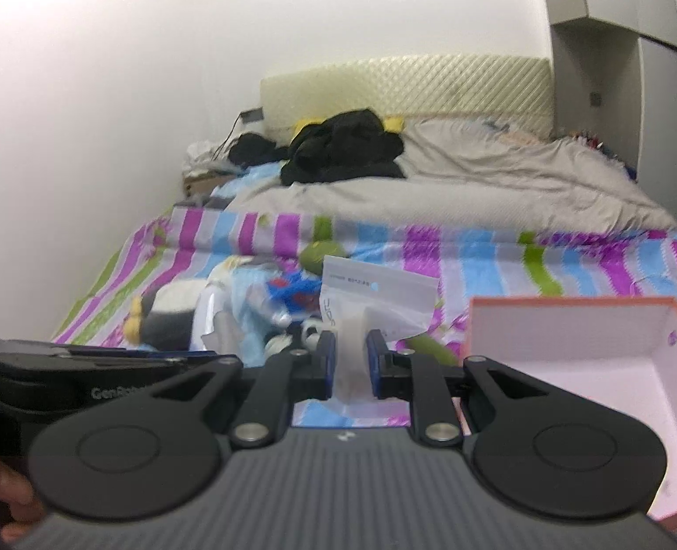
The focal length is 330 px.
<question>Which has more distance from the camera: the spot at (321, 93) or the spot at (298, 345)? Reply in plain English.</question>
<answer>Looks like the spot at (321, 93).</answer>
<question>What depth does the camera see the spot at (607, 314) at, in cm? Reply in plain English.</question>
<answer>Somewhere near 34 cm.</answer>
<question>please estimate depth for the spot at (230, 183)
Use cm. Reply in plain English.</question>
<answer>I'd say 162 cm.</answer>
